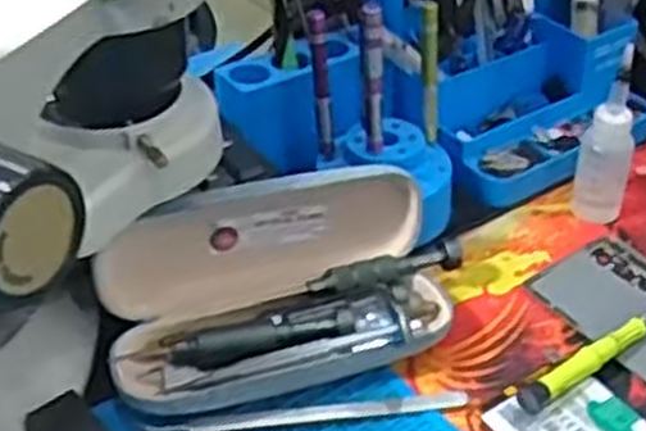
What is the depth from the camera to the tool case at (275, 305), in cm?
49.2
